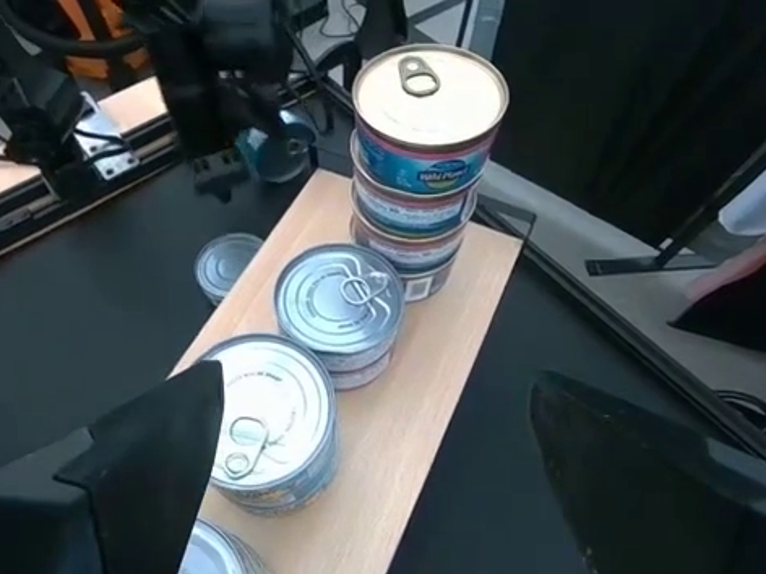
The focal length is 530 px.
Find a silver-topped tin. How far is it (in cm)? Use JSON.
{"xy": [338, 286], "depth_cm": 35.1}
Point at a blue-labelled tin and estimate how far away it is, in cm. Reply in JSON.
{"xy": [273, 151], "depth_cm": 59.0}
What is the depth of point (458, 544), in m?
0.449
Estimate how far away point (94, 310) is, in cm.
59.4
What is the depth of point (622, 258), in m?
1.589
